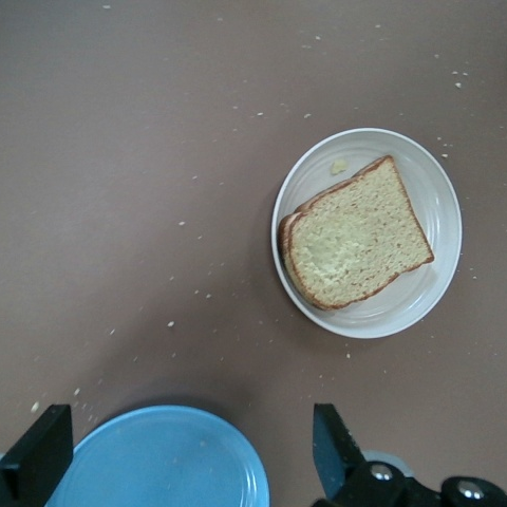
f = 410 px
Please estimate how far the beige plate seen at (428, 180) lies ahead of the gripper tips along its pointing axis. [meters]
~0.248 meters.
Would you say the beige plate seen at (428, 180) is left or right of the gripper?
Right.
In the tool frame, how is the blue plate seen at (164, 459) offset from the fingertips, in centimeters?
Left by 4.1 centimeters, down by 14.0 centimeters, forward by 19.6 centimeters.
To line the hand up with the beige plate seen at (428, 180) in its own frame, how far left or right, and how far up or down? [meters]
Right by 0.215 meters, up by 0.118 meters.
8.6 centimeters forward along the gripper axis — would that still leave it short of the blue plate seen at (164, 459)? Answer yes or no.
Yes.
